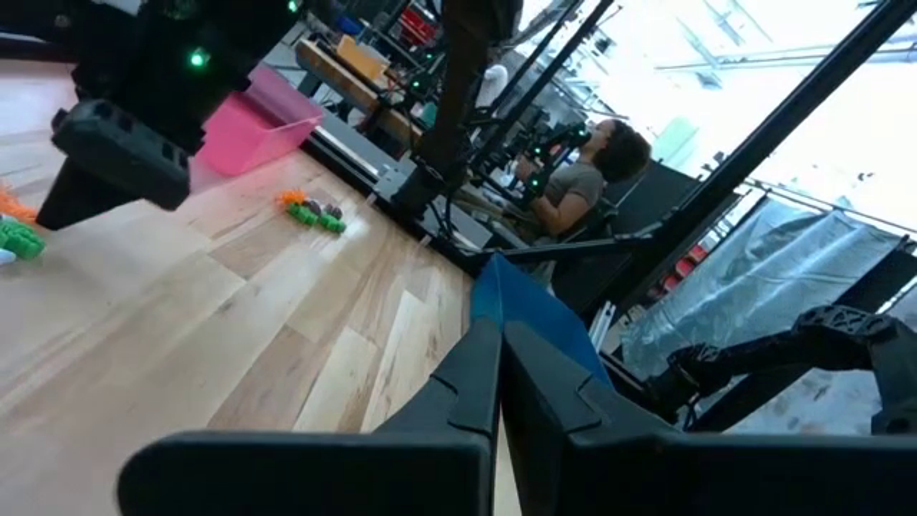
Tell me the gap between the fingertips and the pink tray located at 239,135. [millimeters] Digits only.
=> 449
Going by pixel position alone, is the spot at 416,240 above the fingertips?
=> yes
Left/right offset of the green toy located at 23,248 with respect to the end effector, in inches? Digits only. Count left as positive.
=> +10.2
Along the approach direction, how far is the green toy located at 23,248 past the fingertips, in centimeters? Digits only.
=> 15.0
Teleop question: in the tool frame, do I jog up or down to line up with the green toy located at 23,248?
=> down
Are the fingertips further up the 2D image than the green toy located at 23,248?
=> no
